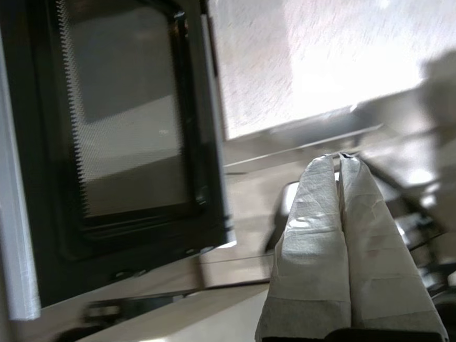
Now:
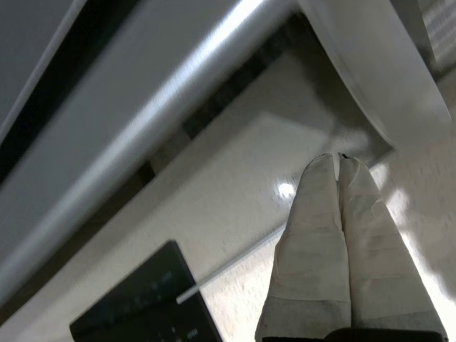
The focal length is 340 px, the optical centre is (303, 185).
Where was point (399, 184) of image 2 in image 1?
out of view
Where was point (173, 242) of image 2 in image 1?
out of view
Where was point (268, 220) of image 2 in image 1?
out of view
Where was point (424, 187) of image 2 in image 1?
out of view
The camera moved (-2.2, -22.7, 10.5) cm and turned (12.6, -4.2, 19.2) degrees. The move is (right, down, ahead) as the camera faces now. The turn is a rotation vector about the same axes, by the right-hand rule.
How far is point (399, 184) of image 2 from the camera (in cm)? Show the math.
Same point in image 1: out of view, so can't triangulate
Depth ≈ 33.1 cm
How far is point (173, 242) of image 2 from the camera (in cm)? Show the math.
Same point in image 1: out of view, so can't triangulate
Depth ≈ 47.3 cm
